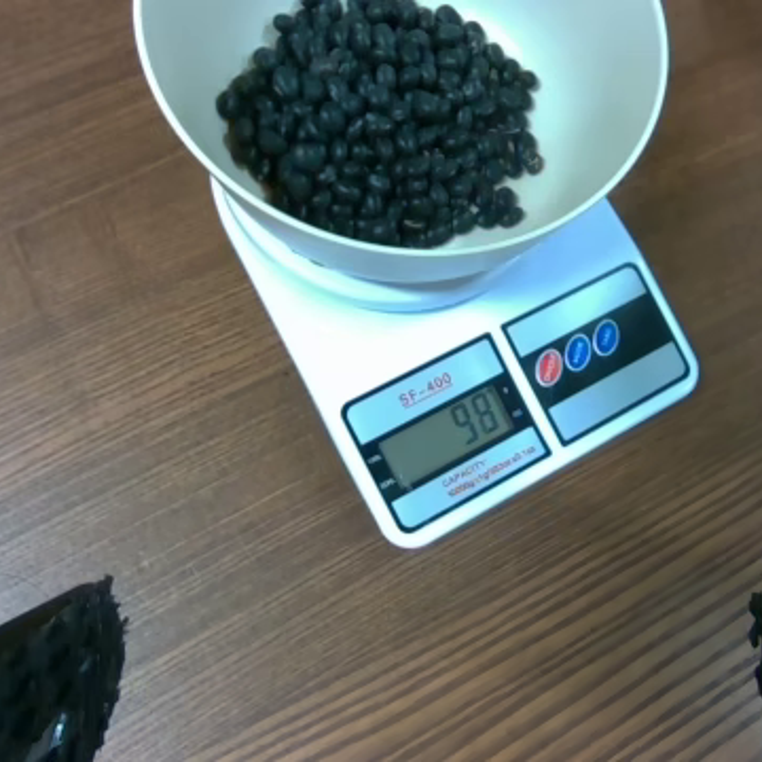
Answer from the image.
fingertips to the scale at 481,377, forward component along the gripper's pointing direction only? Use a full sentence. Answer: The approach depth from the fingertips to the scale at 481,377 is about 178 mm.
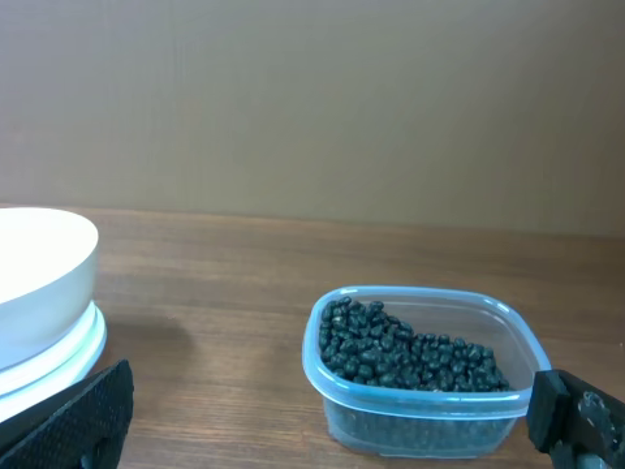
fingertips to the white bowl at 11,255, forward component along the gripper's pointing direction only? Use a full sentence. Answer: The approach depth from the fingertips to the white bowl at 11,255 is about 253 mm.
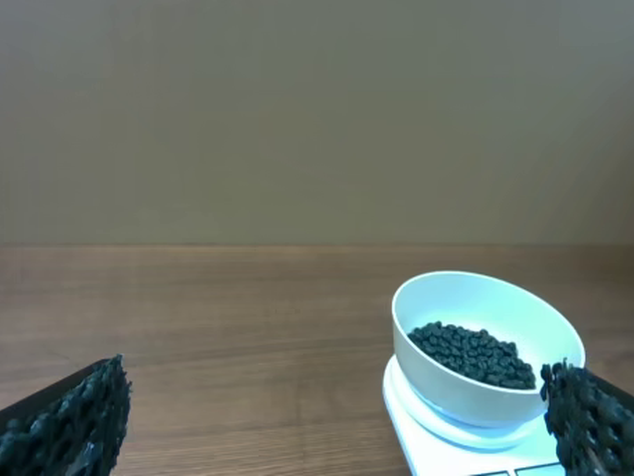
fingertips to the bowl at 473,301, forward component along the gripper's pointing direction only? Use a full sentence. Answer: The approach depth from the fingertips to the bowl at 473,301 is about 322 mm.
